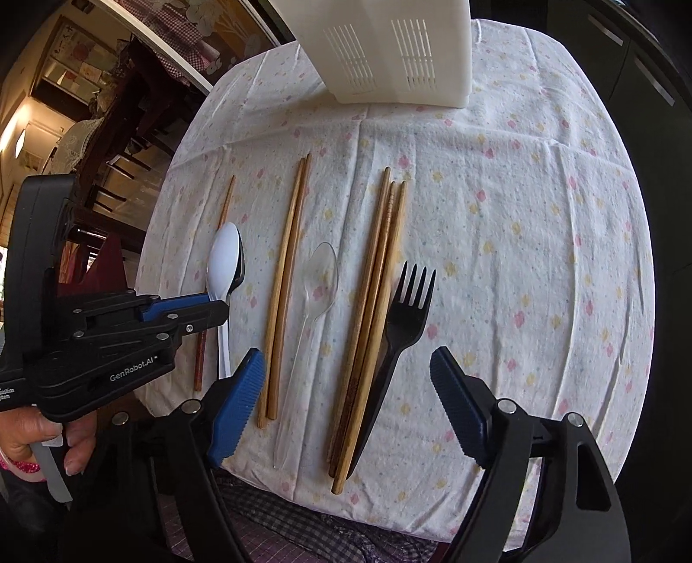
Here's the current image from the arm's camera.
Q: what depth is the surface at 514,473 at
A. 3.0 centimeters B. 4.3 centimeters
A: B. 4.3 centimeters
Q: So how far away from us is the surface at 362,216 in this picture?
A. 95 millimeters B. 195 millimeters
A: B. 195 millimeters
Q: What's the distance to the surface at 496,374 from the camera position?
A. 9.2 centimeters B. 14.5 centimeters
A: B. 14.5 centimeters
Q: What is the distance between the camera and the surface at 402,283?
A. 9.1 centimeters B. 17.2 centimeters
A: B. 17.2 centimeters
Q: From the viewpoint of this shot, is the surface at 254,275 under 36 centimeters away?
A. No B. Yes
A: B. Yes
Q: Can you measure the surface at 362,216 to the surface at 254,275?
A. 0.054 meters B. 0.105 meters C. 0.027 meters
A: B. 0.105 meters
